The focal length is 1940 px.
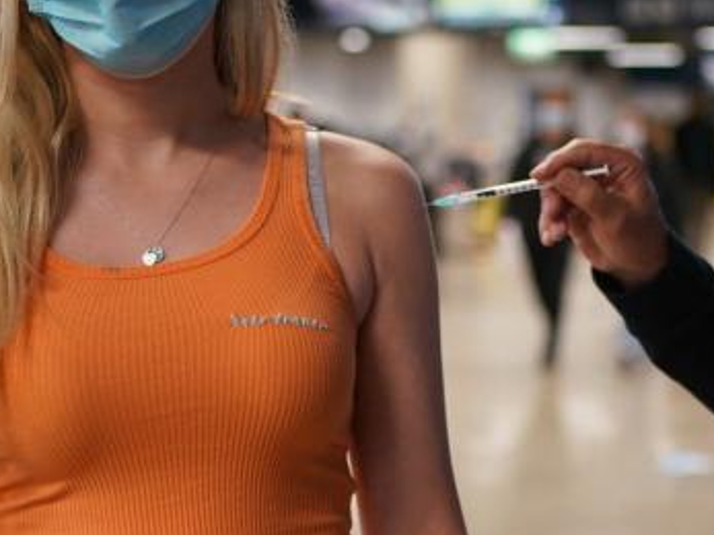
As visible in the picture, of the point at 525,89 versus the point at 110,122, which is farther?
the point at 525,89

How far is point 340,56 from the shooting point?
100 feet

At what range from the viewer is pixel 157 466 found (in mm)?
1494

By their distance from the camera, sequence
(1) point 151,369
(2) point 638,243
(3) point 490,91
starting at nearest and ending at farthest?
(1) point 151,369
(2) point 638,243
(3) point 490,91

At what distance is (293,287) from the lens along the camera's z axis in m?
1.52

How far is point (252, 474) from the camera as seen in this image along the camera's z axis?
1501mm

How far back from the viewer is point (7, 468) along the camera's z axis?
153 centimetres

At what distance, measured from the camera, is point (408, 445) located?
1.65 metres

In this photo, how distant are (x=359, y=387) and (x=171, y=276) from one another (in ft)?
0.70

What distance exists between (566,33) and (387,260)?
28088 millimetres

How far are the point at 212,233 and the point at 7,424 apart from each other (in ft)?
0.71

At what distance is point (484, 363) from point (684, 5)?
576 centimetres

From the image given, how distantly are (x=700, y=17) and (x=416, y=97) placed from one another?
12696mm

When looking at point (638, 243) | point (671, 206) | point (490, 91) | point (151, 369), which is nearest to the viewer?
point (151, 369)

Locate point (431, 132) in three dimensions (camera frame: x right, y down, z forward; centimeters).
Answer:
(113, -204, 2950)

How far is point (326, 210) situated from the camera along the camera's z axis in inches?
61.9

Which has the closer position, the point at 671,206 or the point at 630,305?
the point at 630,305

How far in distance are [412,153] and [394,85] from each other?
12.2ft

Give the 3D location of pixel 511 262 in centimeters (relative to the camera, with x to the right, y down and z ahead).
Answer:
(207, -7, 2606)

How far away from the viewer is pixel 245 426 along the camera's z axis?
149 cm

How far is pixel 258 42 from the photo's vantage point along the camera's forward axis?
5.56 ft

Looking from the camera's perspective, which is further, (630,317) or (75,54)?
(630,317)

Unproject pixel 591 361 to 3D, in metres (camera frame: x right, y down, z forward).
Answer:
(1.62, 0.64, 13.32)
